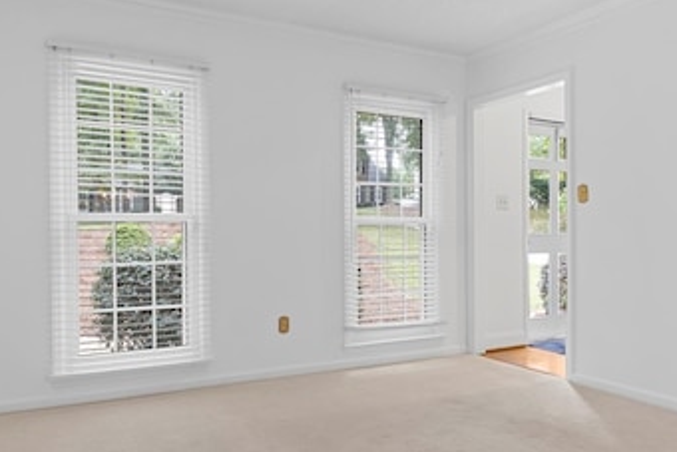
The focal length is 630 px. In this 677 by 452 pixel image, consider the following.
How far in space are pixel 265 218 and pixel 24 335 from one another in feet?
5.63

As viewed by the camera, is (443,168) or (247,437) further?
(443,168)

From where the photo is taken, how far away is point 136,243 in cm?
411

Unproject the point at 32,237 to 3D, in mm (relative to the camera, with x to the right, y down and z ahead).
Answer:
(-1848, 72, 3805)

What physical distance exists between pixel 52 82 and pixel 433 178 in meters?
2.99

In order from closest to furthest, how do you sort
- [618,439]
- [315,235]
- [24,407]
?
[618,439], [24,407], [315,235]

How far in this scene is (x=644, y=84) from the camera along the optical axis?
3.91 meters

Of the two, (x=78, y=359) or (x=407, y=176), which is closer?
(x=78, y=359)

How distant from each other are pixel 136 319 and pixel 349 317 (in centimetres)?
161

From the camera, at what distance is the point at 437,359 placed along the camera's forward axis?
521 cm

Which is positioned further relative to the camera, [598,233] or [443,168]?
[443,168]

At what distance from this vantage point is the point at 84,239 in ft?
13.0

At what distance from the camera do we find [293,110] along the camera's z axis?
4.69 m

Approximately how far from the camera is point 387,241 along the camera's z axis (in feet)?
16.8

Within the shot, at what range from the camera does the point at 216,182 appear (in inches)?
172

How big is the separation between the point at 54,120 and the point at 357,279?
243 centimetres

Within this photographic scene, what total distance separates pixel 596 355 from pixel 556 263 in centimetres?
271

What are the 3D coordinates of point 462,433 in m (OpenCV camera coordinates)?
(0.66, 1.09, 3.30)

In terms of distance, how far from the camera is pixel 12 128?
12.3ft

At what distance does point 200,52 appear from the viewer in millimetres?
4345

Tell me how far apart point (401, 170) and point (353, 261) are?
91 centimetres

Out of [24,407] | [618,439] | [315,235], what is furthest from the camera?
[315,235]

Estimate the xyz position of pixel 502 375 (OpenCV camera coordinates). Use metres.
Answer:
(1.22, 1.11, 4.63)
